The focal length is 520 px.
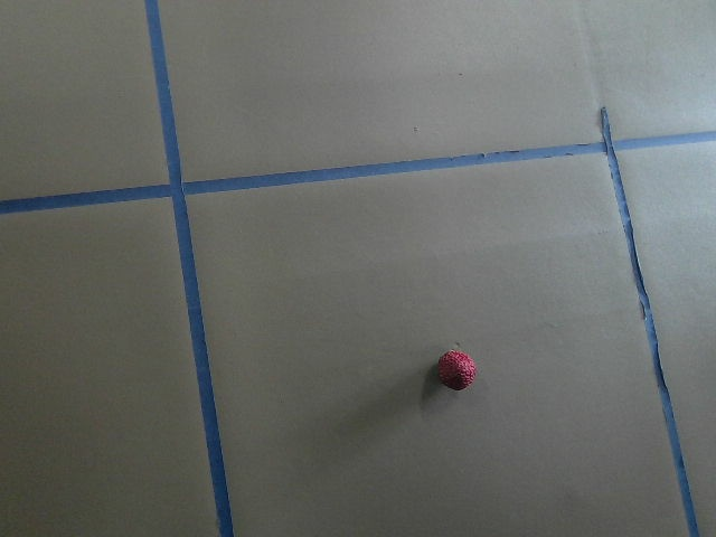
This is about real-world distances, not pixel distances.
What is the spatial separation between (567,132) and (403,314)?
9.45 inches

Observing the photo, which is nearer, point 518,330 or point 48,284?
point 48,284

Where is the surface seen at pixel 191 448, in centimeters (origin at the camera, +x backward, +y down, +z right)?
(-38.2, 13.0, -12.2)

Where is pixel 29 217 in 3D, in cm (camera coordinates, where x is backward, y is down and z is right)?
(-37.8, -3.9, -23.9)

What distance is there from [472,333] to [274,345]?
0.547 feet

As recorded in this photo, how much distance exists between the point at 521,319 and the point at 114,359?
1.082 ft

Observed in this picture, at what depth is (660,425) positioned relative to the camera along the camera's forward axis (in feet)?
1.55

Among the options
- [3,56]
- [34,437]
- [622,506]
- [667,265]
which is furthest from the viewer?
[667,265]

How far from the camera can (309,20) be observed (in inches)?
17.61

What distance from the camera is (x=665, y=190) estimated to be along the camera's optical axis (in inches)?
20.05

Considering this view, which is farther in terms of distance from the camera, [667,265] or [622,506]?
[667,265]

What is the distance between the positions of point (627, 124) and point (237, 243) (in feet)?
1.28

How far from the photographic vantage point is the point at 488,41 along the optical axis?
48.6 centimetres

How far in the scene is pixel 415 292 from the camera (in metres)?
0.44

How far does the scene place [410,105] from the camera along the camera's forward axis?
45.9 centimetres

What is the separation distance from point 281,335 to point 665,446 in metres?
0.36

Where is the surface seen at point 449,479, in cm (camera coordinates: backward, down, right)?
(-42.2, 16.8, 7.3)

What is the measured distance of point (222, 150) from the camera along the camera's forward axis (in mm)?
416

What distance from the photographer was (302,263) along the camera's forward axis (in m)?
0.42

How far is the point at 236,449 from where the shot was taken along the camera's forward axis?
0.39 metres

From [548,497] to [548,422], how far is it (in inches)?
2.43

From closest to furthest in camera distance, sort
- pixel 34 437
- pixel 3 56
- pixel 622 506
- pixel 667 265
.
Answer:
pixel 34 437
pixel 3 56
pixel 622 506
pixel 667 265
